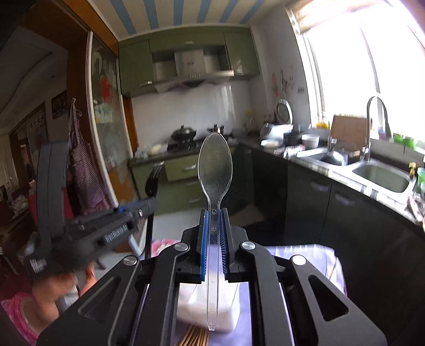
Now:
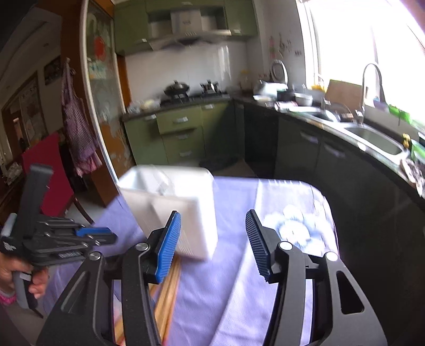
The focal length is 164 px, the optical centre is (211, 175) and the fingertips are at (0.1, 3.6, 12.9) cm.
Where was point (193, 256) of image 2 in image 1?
[217, 329]
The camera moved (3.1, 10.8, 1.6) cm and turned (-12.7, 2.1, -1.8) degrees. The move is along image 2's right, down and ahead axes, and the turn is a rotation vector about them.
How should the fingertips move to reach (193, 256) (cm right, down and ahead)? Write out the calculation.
In image 1: (217, 329)
Lens distortion: too large to triangulate
Depth by eye ≈ 26.9 cm
Right of the camera ≈ -3.1 cm
Down from the camera ≈ 14.6 cm
Offset = (right, down, depth) − fingertips = (-3.1, 14.6, 26.9) − (0.1, 3.6, 12.9) = (-3.2, 11.0, 14.0) cm
Between the fingers? no
